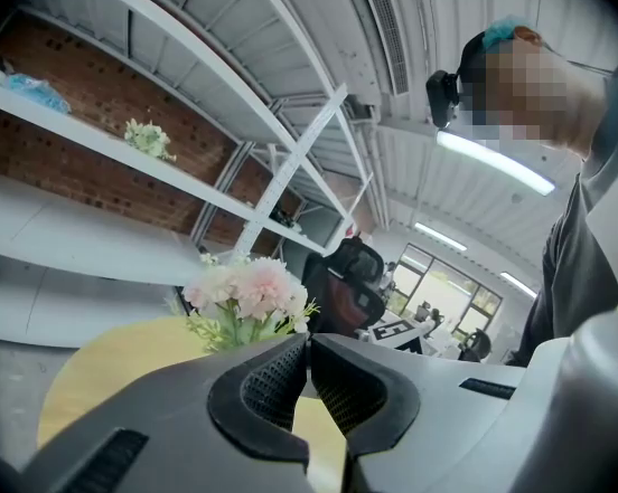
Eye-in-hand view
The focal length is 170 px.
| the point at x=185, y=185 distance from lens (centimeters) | 52.5 |
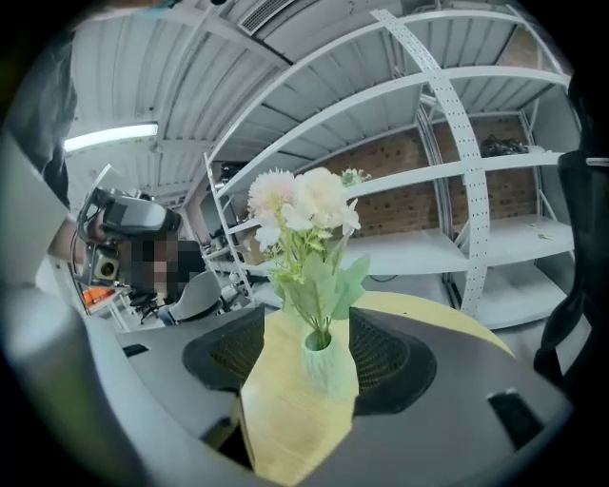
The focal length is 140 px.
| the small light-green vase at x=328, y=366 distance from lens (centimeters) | 12.7 |
